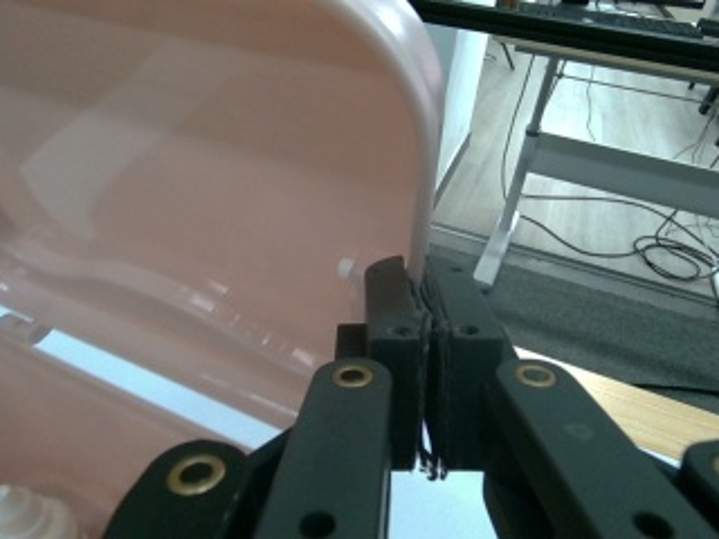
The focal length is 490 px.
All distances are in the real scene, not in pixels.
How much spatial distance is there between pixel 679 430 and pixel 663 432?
0.015 metres

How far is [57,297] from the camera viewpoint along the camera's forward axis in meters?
0.224

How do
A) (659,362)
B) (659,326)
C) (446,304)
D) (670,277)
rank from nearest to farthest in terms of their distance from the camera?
(446,304) < (659,362) < (659,326) < (670,277)

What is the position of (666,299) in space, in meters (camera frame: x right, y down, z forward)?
(0.969, 0.096, 1.509)

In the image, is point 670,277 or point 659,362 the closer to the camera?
point 659,362

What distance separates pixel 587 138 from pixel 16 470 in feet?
8.143

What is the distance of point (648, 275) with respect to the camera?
5.275ft

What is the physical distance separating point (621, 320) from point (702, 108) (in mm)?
2029

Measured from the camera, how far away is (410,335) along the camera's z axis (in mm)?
79

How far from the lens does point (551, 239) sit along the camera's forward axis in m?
1.736

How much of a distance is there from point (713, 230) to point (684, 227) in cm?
10.5

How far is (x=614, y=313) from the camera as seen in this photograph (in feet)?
4.721

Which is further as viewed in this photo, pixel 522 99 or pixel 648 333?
pixel 522 99

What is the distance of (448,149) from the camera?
73.42 inches

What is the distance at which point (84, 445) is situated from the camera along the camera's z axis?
250 millimetres

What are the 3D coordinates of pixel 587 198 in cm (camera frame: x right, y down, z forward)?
(94.8, -29.4, 199.8)

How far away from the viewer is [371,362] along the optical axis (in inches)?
2.89
